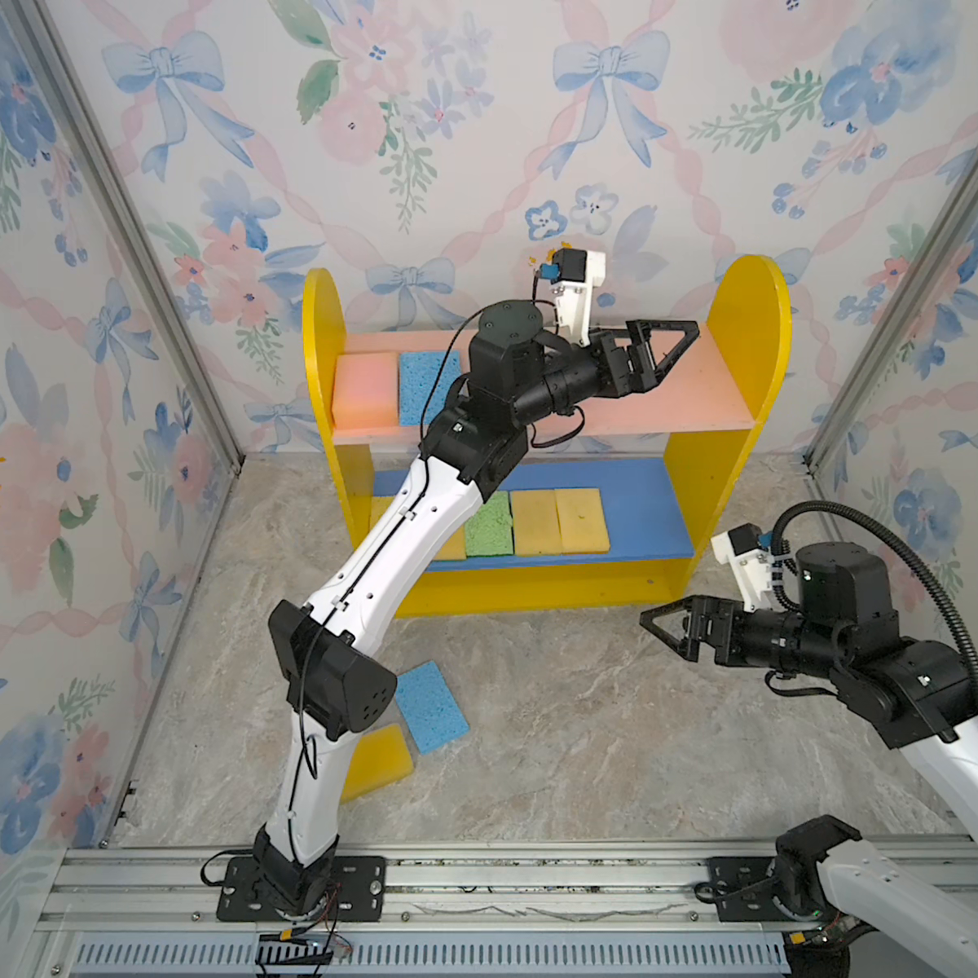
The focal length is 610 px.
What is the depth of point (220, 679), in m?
0.933
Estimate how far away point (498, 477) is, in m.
0.565
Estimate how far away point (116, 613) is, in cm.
88.8
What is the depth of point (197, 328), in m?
1.036
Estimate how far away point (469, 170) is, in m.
0.860
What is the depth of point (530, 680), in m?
0.933
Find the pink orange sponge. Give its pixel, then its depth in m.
(368, 383), 0.705 m
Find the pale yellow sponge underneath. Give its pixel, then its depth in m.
(537, 527), 0.917 m
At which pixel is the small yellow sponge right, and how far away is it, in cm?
(582, 523), 92.2 cm
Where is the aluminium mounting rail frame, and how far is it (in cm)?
(455, 906), 74.6 cm
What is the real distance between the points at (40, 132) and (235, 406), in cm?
50.2
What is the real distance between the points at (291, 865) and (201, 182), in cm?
89.3
